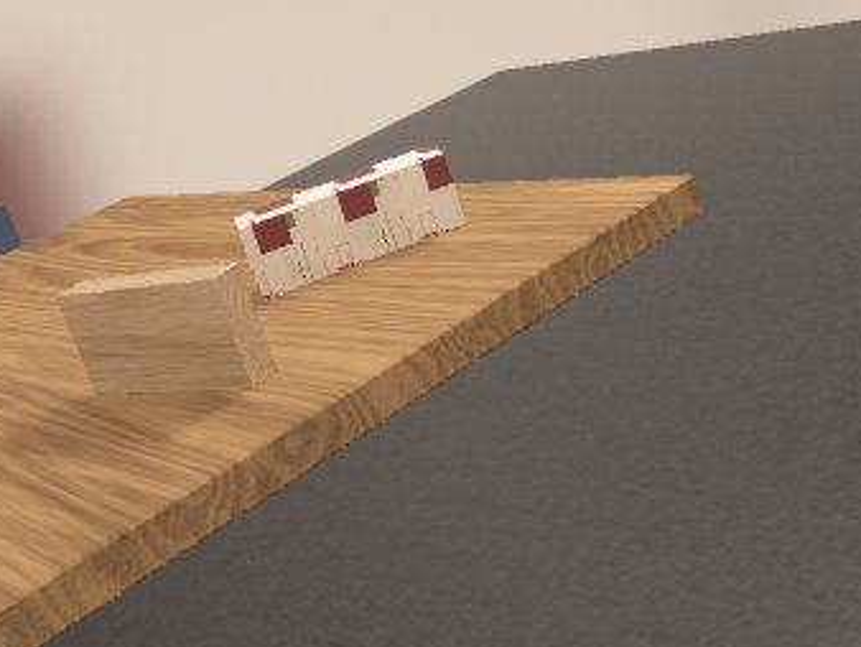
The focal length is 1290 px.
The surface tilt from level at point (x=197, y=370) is 90 degrees.
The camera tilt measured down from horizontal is 19 degrees.
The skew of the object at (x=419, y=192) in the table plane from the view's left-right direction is 14 degrees.
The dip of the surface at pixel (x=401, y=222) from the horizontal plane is 90 degrees.
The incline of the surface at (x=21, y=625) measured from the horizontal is 90 degrees.
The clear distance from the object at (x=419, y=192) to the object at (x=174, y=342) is 12.0 cm.
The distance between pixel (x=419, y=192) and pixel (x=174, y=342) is 24.7 cm.
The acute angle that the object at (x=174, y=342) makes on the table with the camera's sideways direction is 32 degrees.
